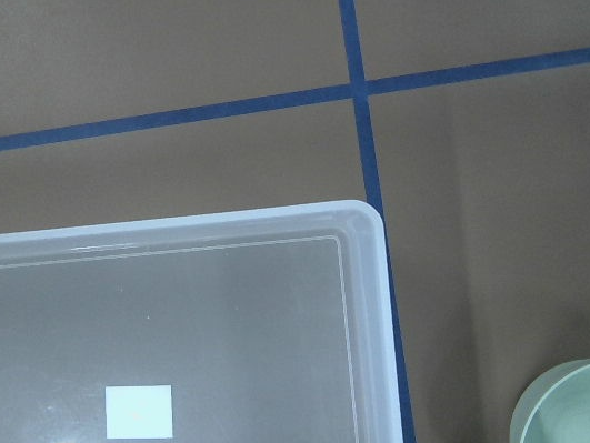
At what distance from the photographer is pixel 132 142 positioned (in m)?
0.349

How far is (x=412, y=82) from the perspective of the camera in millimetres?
345

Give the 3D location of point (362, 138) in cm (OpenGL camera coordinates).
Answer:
(4.5, 5.5, -34.6)

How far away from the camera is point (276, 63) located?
34.8 cm

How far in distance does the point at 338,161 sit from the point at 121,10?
18.2 cm

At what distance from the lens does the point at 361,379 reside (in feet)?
1.119

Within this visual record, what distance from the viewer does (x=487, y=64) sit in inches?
13.57

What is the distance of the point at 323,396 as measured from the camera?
34.1 centimetres

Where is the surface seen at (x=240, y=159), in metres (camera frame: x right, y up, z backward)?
(-0.037, 0.042, -0.347)

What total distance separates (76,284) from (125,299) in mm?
35

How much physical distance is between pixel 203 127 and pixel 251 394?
7.17 inches

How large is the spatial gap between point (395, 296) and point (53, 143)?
254mm

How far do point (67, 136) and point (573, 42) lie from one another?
34.4 centimetres

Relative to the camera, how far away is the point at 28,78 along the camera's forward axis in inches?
13.88

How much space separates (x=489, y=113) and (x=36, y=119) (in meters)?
0.307

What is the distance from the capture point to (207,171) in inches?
13.67

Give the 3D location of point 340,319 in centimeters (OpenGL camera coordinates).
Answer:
(3.0, -6.5, -34.2)

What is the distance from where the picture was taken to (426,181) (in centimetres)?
34.4
